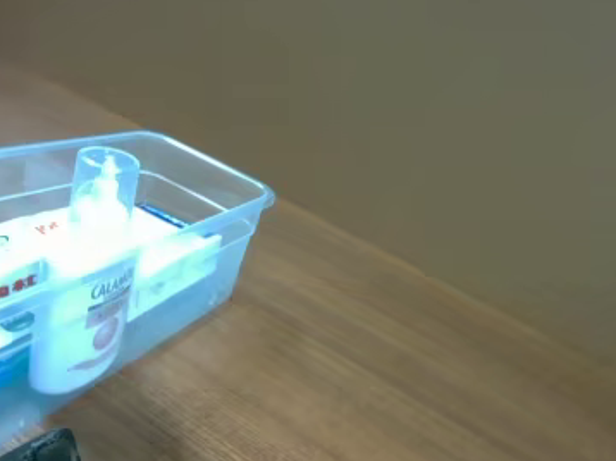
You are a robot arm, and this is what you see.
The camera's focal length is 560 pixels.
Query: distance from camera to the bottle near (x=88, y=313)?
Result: Roughly 29.0 cm from the viewpoint.
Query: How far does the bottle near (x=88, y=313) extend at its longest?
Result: Somewhere around 14.4 cm.
